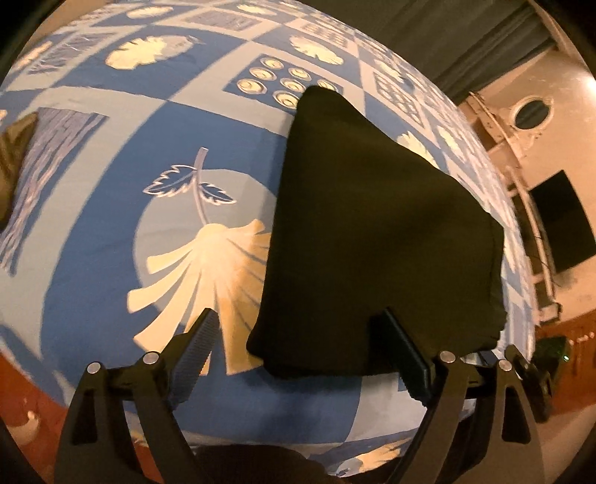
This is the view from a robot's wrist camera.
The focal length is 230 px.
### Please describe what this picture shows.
A folded black cloth lies on a blue, grey and cream patterned fabric surface, with dark gripper fingers in the foreground and part of a room in the background.

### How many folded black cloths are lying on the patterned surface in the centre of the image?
There is one folded black cloth.

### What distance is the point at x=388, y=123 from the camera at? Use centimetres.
31.1

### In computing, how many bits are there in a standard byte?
Eight bits

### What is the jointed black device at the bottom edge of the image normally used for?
Grasping and holding objects

